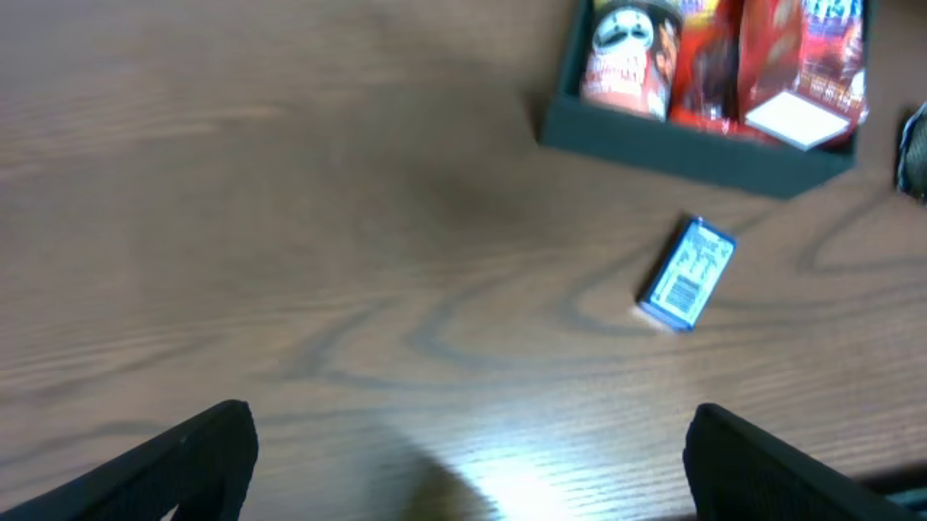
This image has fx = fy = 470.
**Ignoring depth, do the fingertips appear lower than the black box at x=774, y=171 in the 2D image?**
yes

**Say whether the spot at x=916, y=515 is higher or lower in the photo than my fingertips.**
lower

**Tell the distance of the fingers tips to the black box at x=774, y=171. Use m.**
0.329

